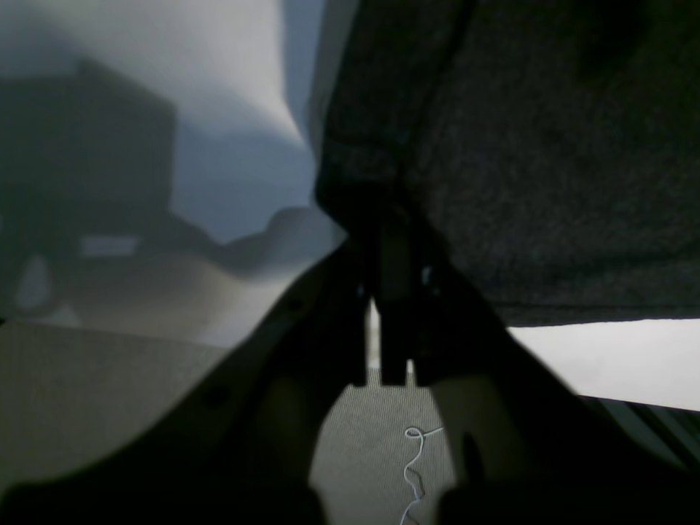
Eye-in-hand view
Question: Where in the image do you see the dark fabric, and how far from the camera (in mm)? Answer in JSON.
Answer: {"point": [604, 160], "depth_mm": 120}

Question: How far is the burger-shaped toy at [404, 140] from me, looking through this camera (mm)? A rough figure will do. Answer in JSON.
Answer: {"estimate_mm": null}

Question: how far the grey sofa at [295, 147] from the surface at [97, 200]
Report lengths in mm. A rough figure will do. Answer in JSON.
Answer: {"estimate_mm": null}

